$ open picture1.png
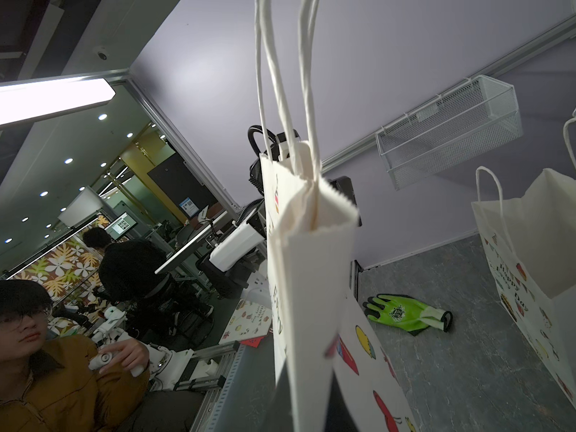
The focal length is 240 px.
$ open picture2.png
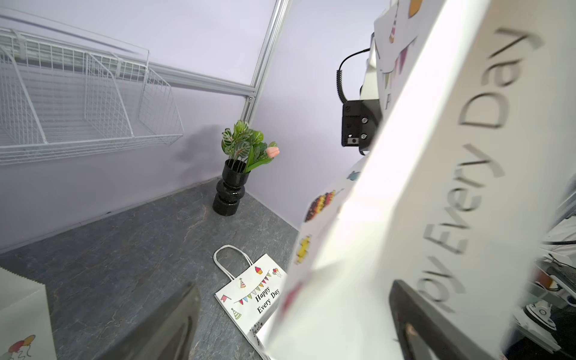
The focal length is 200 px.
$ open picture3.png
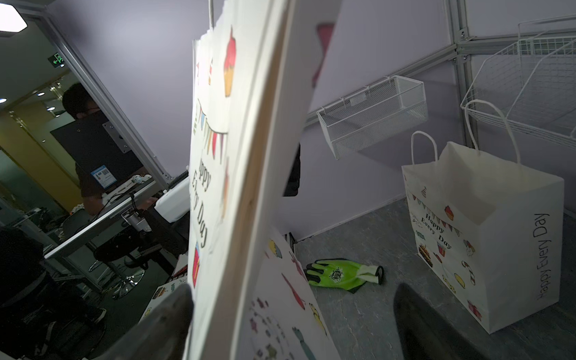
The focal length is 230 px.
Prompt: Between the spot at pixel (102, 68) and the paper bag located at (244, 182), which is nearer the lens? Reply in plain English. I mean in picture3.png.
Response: Depth-wise, of the paper bag located at (244, 182) and the spot at pixel (102, 68), the nearer is the paper bag located at (244, 182).

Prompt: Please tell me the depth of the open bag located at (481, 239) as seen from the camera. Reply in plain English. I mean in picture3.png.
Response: The camera sees the open bag located at (481, 239) at a depth of 34.3 centimetres.

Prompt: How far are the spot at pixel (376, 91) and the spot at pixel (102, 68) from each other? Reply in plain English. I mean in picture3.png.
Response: In the real scene, the spot at pixel (376, 91) and the spot at pixel (102, 68) are separated by 81.0 centimetres, point to point.

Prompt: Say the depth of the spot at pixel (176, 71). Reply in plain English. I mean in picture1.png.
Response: The spot at pixel (176, 71) sits 73.1 centimetres from the camera.

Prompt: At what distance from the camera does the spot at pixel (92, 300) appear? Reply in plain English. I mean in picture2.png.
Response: The camera depth at the spot at pixel (92, 300) is 40.0 centimetres.

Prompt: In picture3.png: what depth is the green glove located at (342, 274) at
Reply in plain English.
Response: The estimated depth of the green glove located at (342, 274) from the camera is 67.2 centimetres.

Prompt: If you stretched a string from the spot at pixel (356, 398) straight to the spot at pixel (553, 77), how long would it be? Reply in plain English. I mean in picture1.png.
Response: The straight-line distance between the spot at pixel (356, 398) and the spot at pixel (553, 77) is 79.1 centimetres.

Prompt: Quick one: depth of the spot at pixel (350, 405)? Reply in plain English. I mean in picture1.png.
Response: The spot at pixel (350, 405) lies at roughly 6.1 centimetres from the camera.

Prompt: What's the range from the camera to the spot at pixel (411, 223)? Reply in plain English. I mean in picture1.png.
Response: The camera is separated from the spot at pixel (411, 223) by 74.8 centimetres.

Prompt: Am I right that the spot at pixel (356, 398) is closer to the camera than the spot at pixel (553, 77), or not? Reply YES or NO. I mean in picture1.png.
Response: YES

